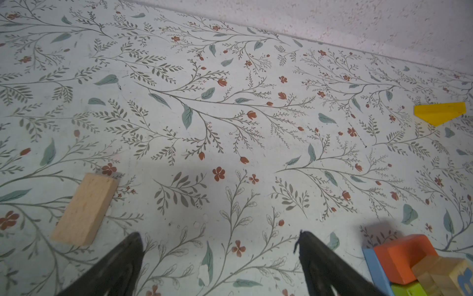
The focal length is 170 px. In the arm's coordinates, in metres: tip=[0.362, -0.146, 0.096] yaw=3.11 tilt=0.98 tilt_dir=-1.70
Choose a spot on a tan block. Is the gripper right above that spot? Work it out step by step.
Tan block: at (85, 208)
Going straight down, the gripper lands at: (207, 244)
Error right in the picture ≈ -0.118 m
Error up in the picture ≈ 0.028 m
Picture right, in the arm's axes = (cos(yaw), sin(yaw)) = (cos(3.11), sin(3.11)) = (-1.000, 0.032)
Picture up, in the arm's axes = (-sin(yaw), cos(yaw)) = (-0.032, -1.000)
Move = error right × picture right + error up × picture up = -0.118 × (-1.000, 0.032) + 0.028 × (-0.032, -1.000) = (0.117, -0.032) m
New position = tip + move = (0.362, -0.146) + (0.117, -0.032) = (0.479, -0.178) m
Distance to move = √(0.117² + (-0.032)²) = 0.121 m
Lined up (within 0.02 m)? 0.121 ≥ 0.02, so no
